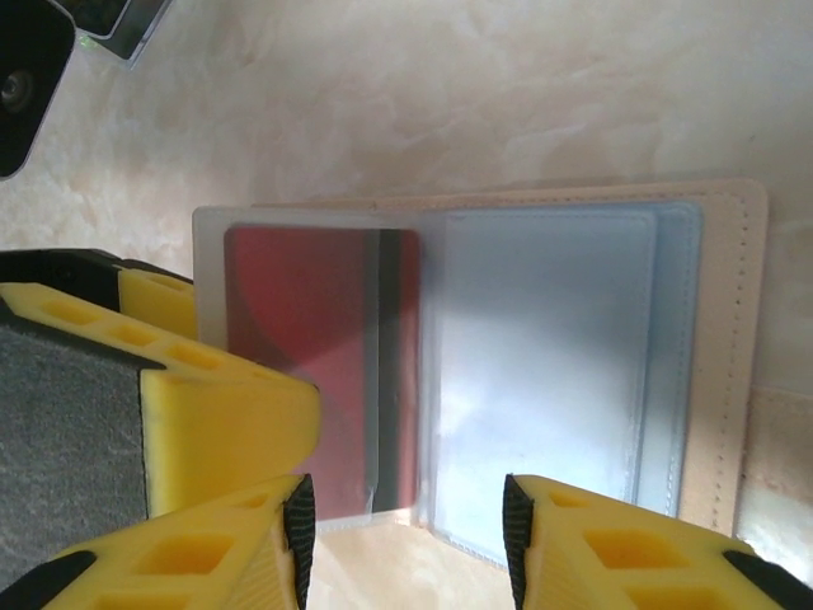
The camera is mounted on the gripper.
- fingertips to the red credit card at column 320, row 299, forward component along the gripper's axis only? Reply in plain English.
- Ignoring sideways offset, the red credit card at column 320, row 299 is ahead of the fingertips along the gripper's axis by 4.0 cm.
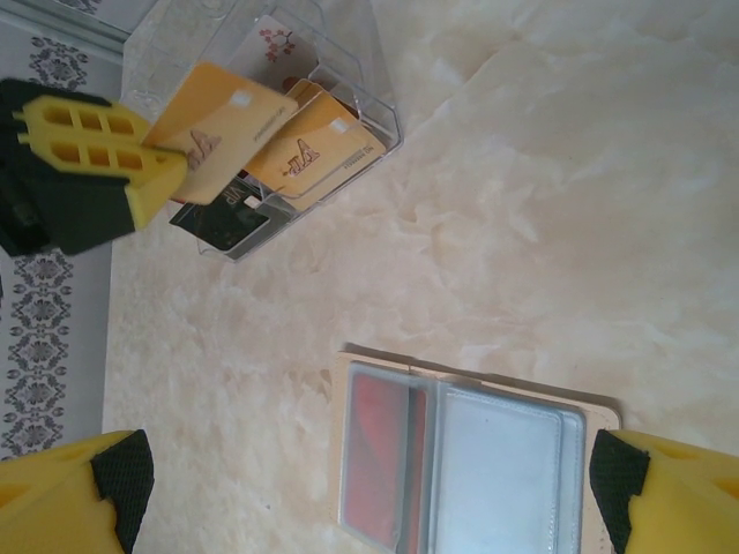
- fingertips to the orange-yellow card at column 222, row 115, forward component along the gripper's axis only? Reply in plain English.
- Ignoring sideways offset, the orange-yellow card at column 222, row 115 is ahead of the fingertips along the gripper's axis by 15.0 cm.
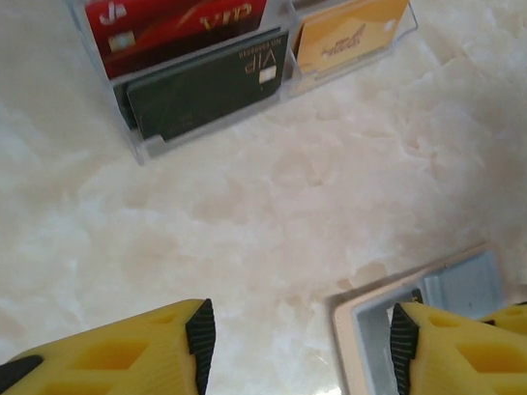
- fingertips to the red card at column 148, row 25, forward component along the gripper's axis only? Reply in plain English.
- Ignoring sideways offset, the red card at column 148, row 25 is ahead of the fingertips along the gripper's axis by 10.5 cm.
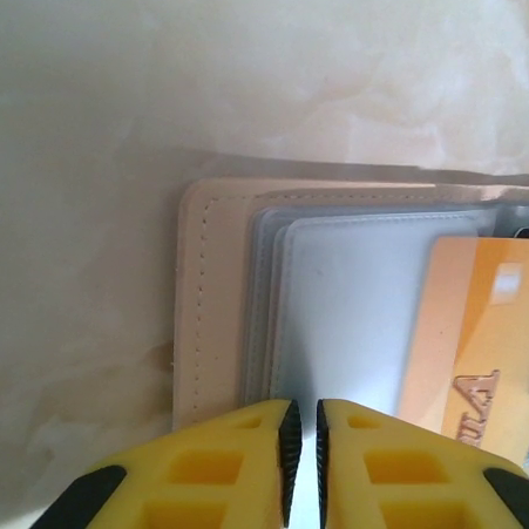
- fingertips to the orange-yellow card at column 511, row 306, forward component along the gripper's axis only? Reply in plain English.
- Ignoring sideways offset, the orange-yellow card at column 511, row 306 is ahead of the fingertips along the gripper's axis by 2.9 cm.
